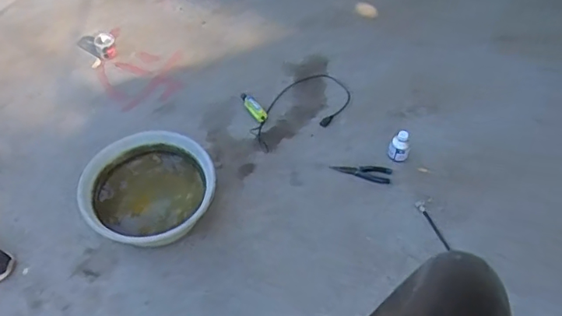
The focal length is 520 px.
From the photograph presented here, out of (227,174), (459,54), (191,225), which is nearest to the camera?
(191,225)

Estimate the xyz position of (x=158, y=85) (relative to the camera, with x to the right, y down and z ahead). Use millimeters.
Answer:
(-424, -252, 1808)

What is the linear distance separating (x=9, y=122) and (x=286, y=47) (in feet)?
3.289

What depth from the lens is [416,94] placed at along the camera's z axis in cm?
179.4

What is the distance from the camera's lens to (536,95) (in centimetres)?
176.7

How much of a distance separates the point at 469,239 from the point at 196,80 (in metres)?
1.031

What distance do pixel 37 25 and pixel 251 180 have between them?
1120mm

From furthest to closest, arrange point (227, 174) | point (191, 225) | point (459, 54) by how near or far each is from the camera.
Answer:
point (459, 54)
point (227, 174)
point (191, 225)

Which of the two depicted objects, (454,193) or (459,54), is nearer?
(454,193)

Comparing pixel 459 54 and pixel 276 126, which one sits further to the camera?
pixel 459 54

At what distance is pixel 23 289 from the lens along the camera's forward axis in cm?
138.7

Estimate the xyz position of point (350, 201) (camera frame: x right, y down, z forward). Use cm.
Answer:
(21.0, 13.3, 157.5)

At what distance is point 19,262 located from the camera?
1444 mm

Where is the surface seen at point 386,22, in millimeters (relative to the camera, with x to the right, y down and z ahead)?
(405, -521, 2003)

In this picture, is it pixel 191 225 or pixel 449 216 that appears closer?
pixel 191 225

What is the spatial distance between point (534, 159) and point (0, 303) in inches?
61.04

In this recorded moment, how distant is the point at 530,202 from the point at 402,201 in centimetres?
36.8

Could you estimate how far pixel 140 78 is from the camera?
6.042ft

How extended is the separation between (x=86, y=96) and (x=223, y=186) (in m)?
0.666

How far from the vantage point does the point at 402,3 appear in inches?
80.83

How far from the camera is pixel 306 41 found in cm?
198.3

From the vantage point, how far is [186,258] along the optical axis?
4.745ft

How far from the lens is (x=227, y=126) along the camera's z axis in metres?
1.685
